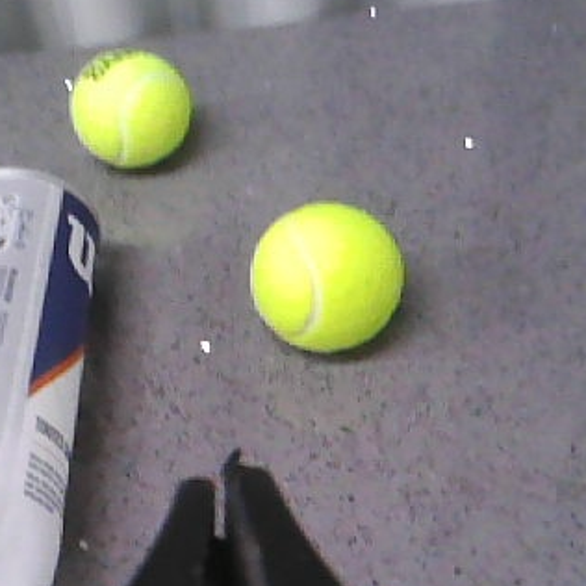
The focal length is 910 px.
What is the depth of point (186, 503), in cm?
10.4
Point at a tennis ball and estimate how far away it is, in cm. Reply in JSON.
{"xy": [329, 266], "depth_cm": 38.0}
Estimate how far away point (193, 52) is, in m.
0.626
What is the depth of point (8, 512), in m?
0.309
